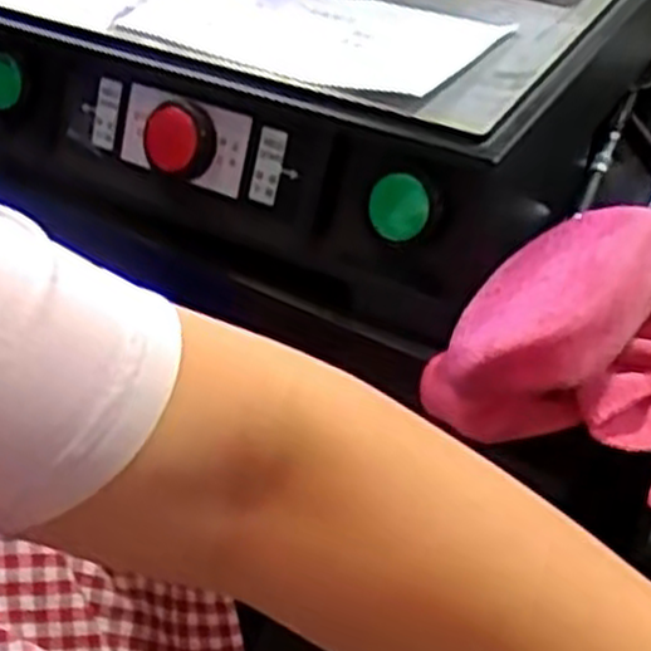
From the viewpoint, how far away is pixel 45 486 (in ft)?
0.853

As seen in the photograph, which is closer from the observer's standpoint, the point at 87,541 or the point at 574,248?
the point at 87,541

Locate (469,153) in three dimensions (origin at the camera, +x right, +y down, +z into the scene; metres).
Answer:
(0.070, -0.083, 0.497)

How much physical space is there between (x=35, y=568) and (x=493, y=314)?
314mm

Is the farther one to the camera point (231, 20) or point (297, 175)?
point (231, 20)

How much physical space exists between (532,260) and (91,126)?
29.9cm

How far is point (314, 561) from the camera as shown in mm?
287

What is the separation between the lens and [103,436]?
258 mm

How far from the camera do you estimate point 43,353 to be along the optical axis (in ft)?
0.822

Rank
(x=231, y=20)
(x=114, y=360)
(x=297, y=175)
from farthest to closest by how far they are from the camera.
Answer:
(x=231, y=20) > (x=297, y=175) > (x=114, y=360)

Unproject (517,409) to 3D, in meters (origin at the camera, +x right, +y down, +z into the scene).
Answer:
(0.090, 0.040, 0.472)

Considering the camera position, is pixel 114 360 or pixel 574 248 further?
pixel 574 248

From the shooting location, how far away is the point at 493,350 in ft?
1.456

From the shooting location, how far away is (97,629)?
602 mm

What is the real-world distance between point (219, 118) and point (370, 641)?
1.183 feet

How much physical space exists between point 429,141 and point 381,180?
0.113 ft

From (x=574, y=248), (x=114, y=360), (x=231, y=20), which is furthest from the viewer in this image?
(x=231, y=20)

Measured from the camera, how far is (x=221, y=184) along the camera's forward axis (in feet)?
1.915

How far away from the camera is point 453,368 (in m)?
0.467

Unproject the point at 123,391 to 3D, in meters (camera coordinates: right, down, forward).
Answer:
(-0.053, 0.018, 0.262)

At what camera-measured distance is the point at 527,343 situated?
1.395 ft

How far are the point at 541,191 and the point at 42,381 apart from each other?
38.1cm

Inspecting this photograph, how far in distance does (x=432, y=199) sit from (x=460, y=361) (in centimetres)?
10.3
